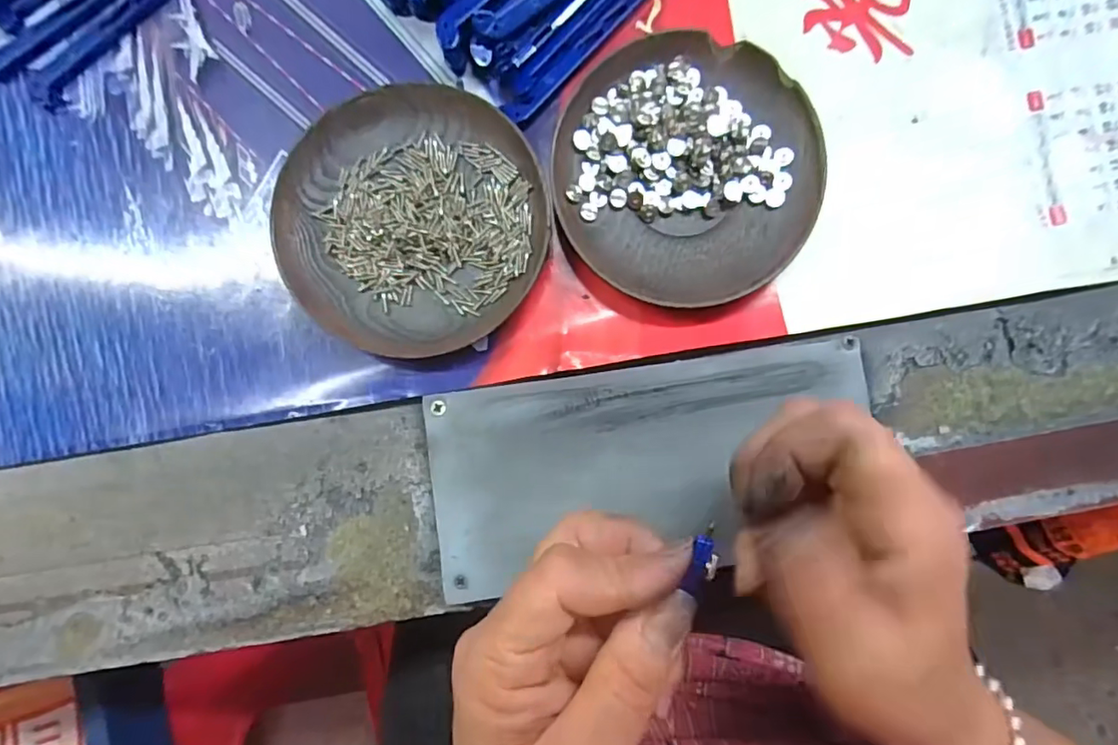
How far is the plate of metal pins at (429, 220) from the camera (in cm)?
24.8
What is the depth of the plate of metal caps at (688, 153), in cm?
24.6
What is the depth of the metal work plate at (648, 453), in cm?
24.6
